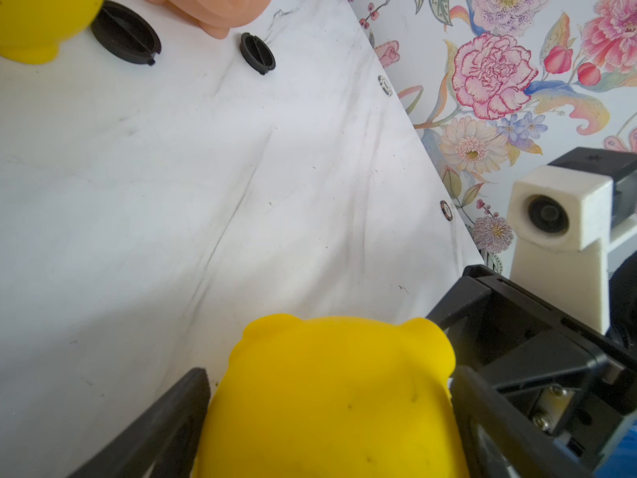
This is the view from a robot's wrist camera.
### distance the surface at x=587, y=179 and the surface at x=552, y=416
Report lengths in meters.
0.095

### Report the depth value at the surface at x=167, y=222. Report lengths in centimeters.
14.8

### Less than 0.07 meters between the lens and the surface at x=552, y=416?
no

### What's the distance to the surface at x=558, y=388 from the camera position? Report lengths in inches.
4.4

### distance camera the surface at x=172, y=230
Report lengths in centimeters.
14.8

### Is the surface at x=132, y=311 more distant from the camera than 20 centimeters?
no

